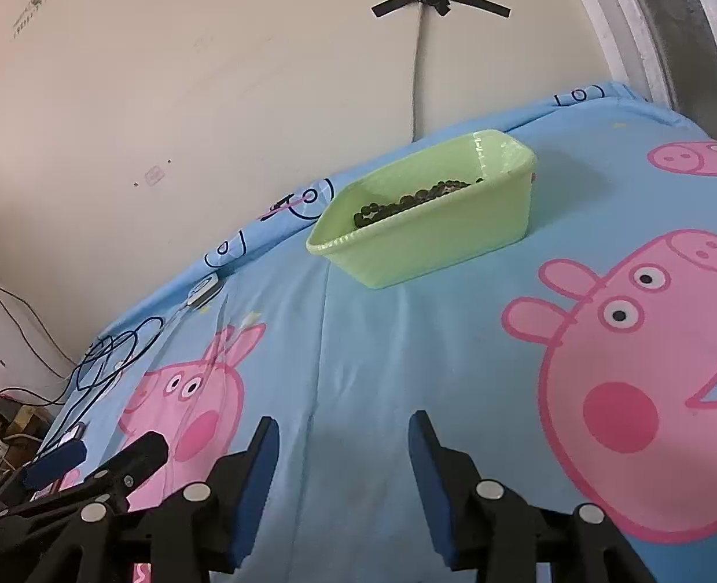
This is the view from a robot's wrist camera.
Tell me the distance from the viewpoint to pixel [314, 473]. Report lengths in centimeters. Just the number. 15.4
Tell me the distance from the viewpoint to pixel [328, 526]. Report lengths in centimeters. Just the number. 12.6
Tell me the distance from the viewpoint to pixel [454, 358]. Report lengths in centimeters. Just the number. 17.3
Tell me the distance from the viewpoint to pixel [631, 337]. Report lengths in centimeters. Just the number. 12.6
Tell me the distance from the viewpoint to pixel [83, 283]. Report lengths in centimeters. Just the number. 58.0
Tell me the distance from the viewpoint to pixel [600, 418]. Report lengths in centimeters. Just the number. 10.8
